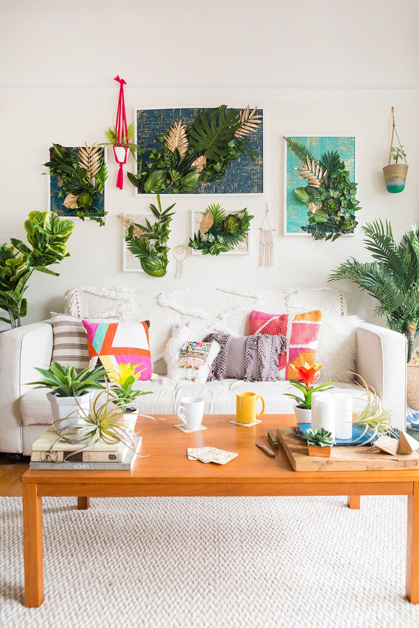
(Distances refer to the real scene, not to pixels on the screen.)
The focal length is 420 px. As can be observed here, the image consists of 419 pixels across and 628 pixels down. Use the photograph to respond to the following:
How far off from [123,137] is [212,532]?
2529 millimetres

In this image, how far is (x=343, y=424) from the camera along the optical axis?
4.02 ft

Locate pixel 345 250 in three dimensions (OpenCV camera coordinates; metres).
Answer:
(0.97, -0.45, 2.96)

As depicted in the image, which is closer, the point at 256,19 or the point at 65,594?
the point at 65,594

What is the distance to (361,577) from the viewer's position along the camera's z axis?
1.26m

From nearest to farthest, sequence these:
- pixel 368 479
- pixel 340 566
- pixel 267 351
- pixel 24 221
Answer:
pixel 368 479
pixel 340 566
pixel 267 351
pixel 24 221

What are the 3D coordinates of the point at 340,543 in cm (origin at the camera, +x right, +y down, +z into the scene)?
(46, 80, 144)

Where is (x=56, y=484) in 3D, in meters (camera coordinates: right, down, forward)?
(-0.40, 0.44, 1.08)

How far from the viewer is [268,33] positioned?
9.53ft

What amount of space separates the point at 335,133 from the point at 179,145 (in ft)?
3.61

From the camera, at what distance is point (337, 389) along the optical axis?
6.93 feet

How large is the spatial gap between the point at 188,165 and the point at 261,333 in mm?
1299

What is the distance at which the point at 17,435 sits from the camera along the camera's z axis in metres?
2.08

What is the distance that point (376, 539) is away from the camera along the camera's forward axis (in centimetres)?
147

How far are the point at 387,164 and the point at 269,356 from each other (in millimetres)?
1714

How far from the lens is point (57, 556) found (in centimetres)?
136

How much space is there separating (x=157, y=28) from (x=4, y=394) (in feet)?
8.62

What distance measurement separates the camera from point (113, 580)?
1246 mm

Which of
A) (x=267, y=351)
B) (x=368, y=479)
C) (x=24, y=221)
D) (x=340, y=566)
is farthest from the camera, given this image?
(x=24, y=221)

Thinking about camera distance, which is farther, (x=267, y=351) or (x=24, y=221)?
(x=24, y=221)

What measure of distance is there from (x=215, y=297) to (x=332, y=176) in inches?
46.8

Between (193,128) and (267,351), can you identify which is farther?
(193,128)

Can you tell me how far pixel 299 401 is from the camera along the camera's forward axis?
4.52ft
